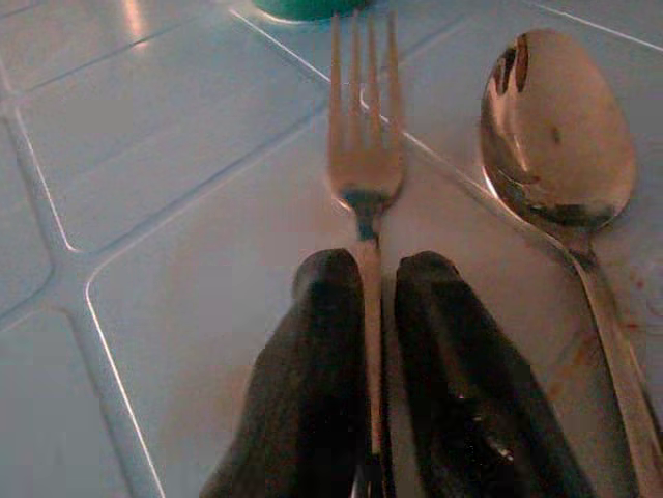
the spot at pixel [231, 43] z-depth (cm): 18.1
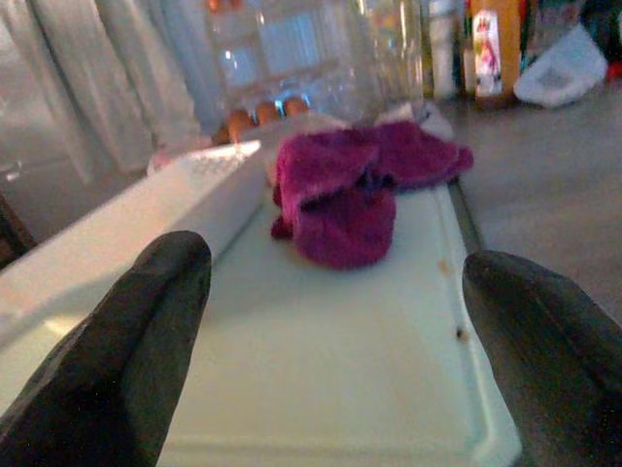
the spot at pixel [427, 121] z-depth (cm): 42.7
